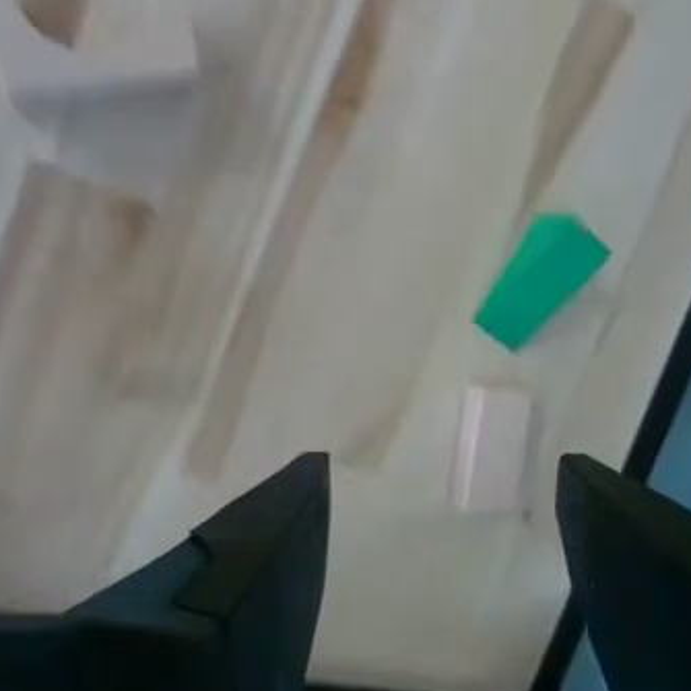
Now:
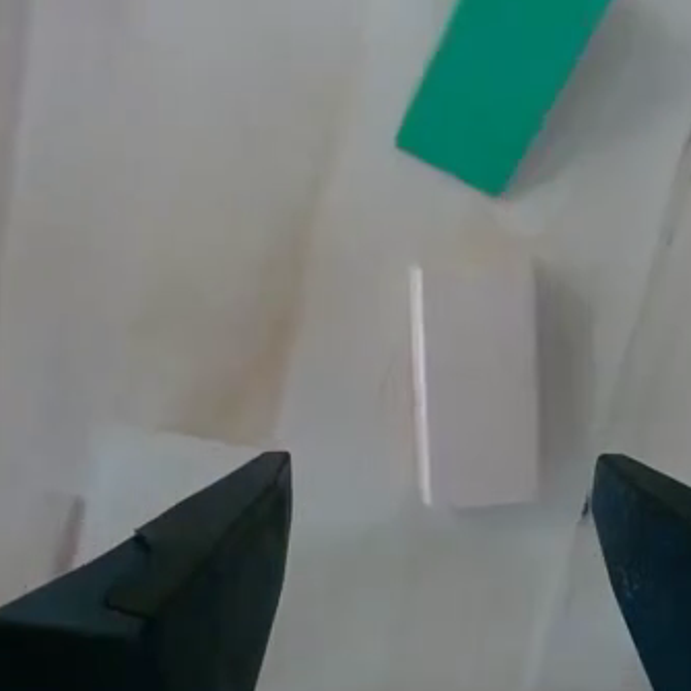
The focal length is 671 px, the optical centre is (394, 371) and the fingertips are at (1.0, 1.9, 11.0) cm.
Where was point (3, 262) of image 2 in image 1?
[260, 358]
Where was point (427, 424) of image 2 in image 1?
[464, 467]
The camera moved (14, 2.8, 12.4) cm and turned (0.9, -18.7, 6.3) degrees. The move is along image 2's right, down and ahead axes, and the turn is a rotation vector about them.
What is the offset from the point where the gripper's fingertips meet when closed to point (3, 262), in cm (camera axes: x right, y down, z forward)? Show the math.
In image 1: (260, 358)
Lens distortion: small
Without the rotation = (260, 358) rotated by (-0.9, 18.7, -6.3) degrees = (481, 371)
Shift in x = 481 − 3 = 478 px
Pixels from centre = 481 − 394 = 87 px
Depth = (focal length × move right − pixels from centre × move ahead) ÷ shift = (671 × 14 − 87 × 12.4) ÷ 478 = (9394 − 1078.8) ÷ 478 = 8315.2 ÷ 478 = 17.4 cm
Right of the camera ≈ -10.3 cm
Down from the camera ≈ -2.9 cm
Offset = (right, down, depth) − fingertips = (-10.3, -2.9, 17.4) − (1.0, 1.9, 11.0) = (-11.3, -4.8, 6.4) cm
Would the fingertips close on that exact spot? no
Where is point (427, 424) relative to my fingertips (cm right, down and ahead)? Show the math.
In image 1: (464, 467)
Lens distortion: small
Without the rotation = (464, 467) rotated by (-0.9, 18.7, -6.3) degrees = (714, 466)
Shift in x = 714 − 427 = 287 px
Pixels from centre = 714 − 394 = 320 px
Depth = (focal length × move right − pixels from centre × move ahead) ÷ shift = (671 × 14 − 320 × 12.4) ÷ 287 = (9394 − 3968) ÷ 287 = 5426 ÷ 287 = 18.9 cm
Right of the camera = (x − centre x) × depth ÷ focal length = (427 − 394) × 18.9 ÷ 671 = 0.9 cm
Down from the camera = (y − centre y) × depth ÷ focal length = (424 − 371) × 18.9 ÷ 671 = 1.5 cm
Offset = (right, down, depth) − fingertips = (0.9, 1.5, 18.9) − (1.0, 1.9, 11.0) = (-0.1, -0.4, 7.9) cm
Would the fingertips close on that exact spot? no
